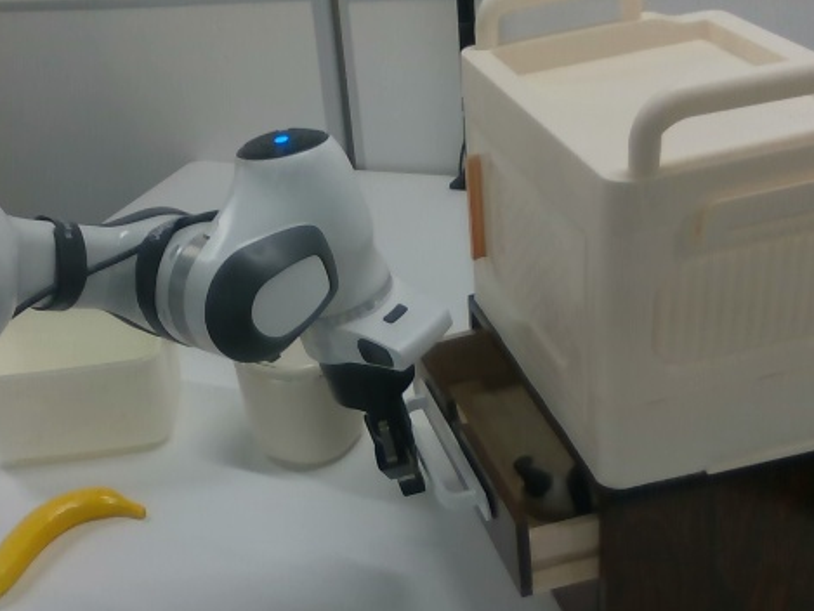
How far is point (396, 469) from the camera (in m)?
0.892
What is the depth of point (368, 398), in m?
0.862
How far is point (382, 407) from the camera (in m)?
0.867
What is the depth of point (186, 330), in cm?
75.4
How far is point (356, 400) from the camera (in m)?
0.866
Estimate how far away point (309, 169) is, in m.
0.742
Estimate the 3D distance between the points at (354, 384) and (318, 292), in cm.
12.4
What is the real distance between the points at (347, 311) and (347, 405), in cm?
10.1
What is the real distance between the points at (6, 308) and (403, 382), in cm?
36.1
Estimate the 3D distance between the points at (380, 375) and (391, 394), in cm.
2.2
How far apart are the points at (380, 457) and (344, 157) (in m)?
0.251
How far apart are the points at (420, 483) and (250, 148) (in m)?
0.354
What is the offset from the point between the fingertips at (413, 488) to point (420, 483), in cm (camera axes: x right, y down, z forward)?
0.5, -0.6, -1.3
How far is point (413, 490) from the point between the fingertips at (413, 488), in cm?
1.7
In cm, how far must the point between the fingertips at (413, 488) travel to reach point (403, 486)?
2.4
